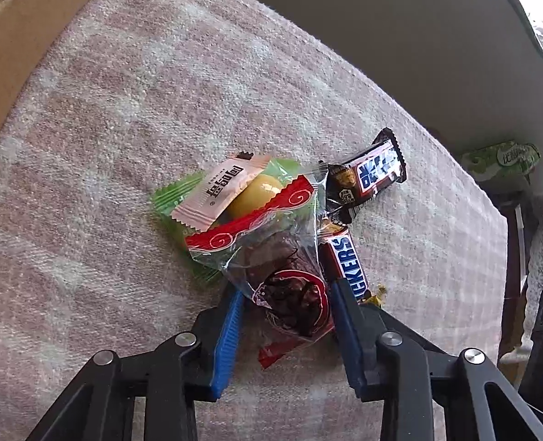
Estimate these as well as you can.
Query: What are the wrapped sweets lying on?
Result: A greyish woven fabric surface
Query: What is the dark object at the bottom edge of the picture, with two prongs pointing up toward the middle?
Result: A black robot gripper
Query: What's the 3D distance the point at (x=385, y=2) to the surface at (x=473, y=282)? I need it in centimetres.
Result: approx 52.6 centimeters
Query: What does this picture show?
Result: A black gripper reaches toward a small pile of wrapped sweets on a greyish woven surface.
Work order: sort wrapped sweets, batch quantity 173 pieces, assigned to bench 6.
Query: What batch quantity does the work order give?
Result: 173 pieces
